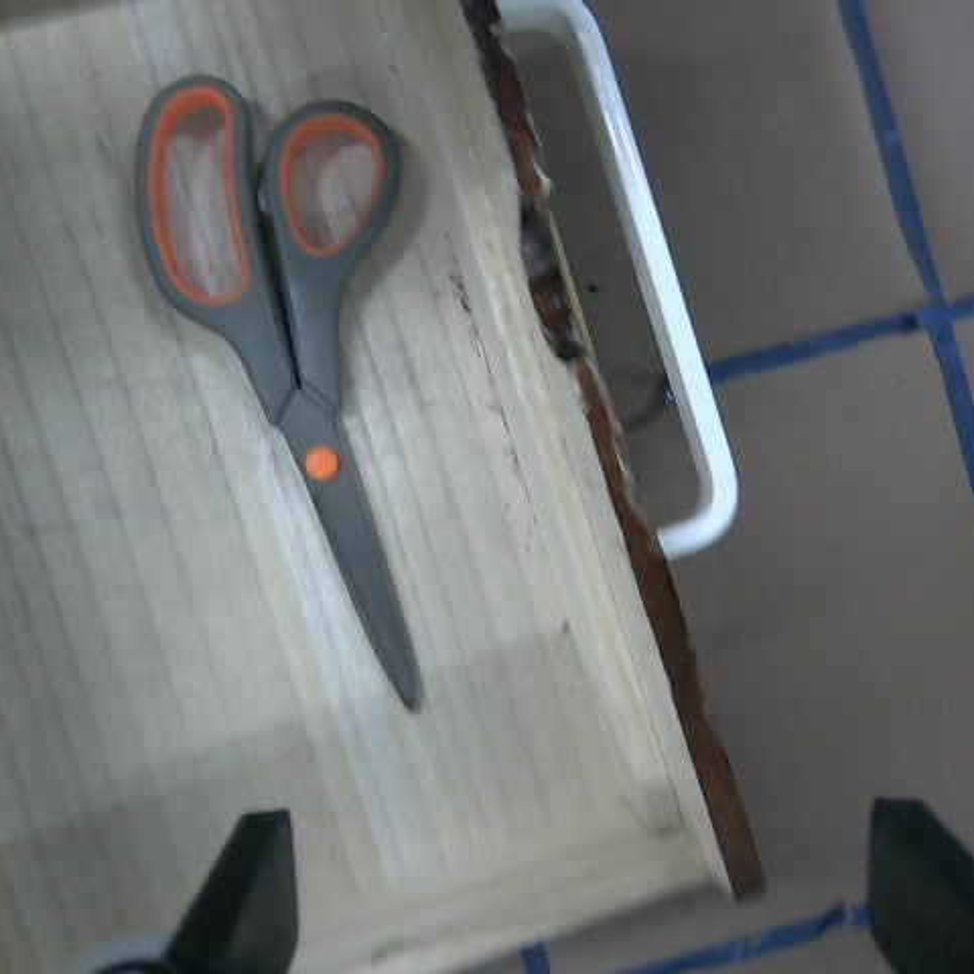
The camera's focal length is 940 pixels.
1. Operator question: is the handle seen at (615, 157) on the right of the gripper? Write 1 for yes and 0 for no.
1
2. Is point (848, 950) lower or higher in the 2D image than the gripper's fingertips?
lower
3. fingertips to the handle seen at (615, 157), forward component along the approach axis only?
about 4.7in
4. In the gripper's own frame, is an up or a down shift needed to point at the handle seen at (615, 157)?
up
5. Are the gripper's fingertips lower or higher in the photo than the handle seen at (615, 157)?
lower
